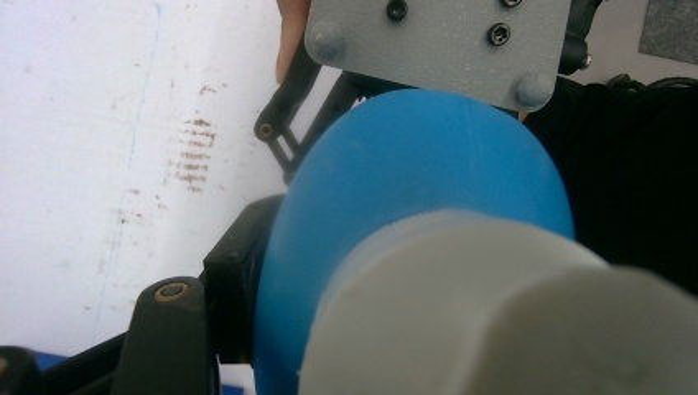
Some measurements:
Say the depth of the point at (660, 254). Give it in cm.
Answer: The depth is 34.0 centimetres.
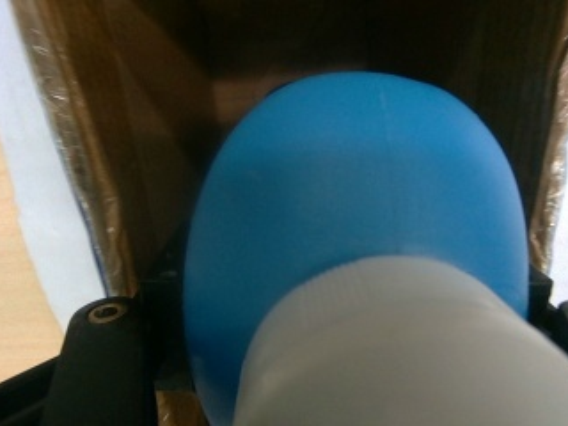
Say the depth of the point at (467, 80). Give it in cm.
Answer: The depth is 10.2 centimetres.
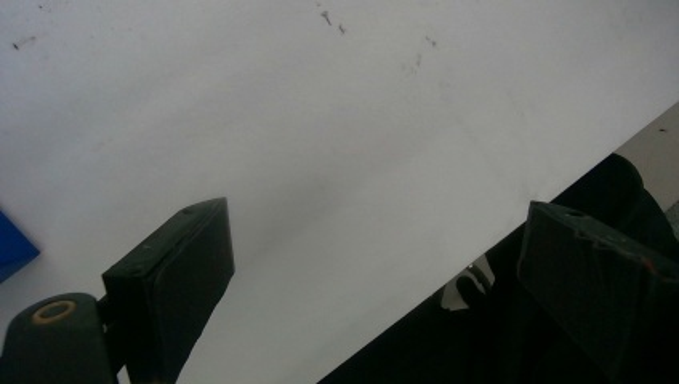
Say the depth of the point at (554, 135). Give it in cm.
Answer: The depth is 21.5 centimetres.
